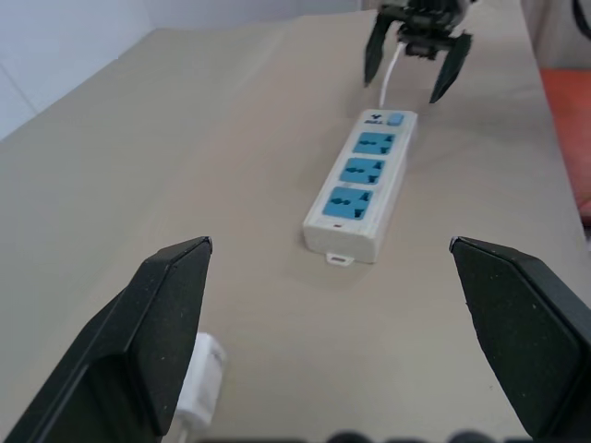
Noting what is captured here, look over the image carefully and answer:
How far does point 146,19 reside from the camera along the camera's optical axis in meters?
0.815

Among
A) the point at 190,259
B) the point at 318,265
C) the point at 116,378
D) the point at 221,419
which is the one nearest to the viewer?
the point at 116,378

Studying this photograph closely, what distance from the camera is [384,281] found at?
0.276 meters

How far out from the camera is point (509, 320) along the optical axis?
0.075 m

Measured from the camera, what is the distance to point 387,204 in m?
0.295

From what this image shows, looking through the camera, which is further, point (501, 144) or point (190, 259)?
point (501, 144)

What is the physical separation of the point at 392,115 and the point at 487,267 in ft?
1.026

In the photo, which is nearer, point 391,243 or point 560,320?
point 560,320

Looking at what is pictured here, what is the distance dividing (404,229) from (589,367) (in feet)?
0.837

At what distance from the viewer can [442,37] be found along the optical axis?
35.5 cm

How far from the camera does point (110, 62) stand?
74.4 cm

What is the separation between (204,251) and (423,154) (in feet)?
1.053

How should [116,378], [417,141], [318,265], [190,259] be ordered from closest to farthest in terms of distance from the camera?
[116,378]
[190,259]
[318,265]
[417,141]

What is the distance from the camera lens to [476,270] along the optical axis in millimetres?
89

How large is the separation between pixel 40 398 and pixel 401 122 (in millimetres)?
359

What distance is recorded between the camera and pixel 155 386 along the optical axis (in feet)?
0.216

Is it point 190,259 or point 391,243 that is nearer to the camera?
point 190,259

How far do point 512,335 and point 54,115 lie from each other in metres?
0.754

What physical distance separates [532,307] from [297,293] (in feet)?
0.736

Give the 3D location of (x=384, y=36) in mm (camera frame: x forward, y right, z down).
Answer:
(378, 94, -196)

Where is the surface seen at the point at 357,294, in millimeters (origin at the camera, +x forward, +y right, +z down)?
(273, 47, 54)

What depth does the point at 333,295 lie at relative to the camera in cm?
27.7

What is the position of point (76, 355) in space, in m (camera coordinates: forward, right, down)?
(0.058, -0.036, 0.022)
